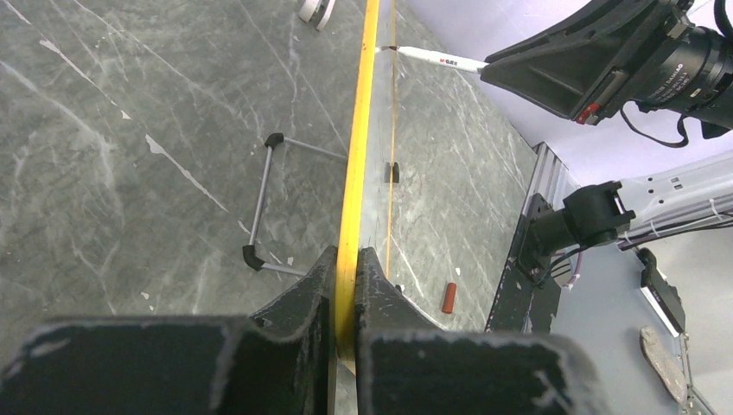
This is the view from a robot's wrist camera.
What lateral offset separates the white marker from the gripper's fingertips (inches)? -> Right: 2.6 inches
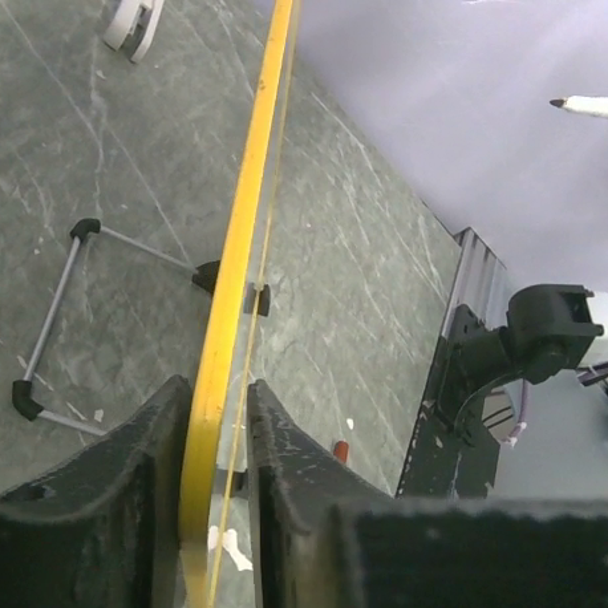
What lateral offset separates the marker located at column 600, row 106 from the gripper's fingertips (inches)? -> Right: 7.3 inches
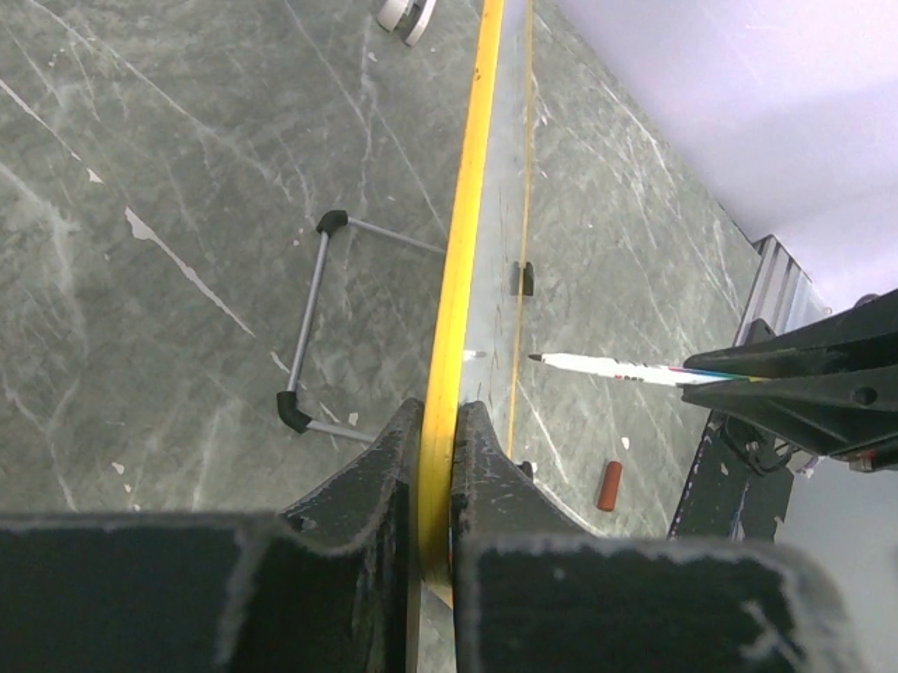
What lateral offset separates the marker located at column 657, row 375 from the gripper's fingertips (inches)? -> Right: 3.9 inches
